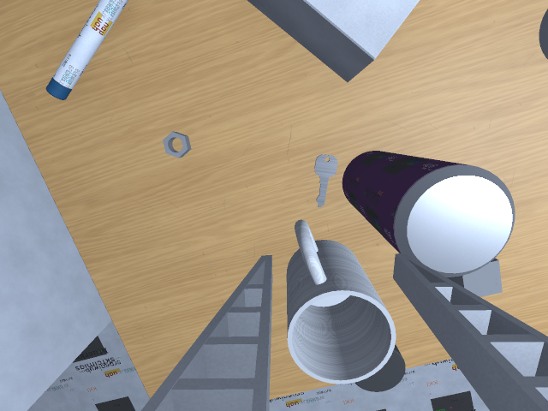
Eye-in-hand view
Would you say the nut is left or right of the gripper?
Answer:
left
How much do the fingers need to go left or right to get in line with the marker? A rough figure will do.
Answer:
174 mm to the left
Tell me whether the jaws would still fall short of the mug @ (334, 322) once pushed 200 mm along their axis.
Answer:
no
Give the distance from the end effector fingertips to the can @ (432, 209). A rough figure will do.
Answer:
50 mm
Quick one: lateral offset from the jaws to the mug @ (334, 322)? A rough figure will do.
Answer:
27 mm to the right
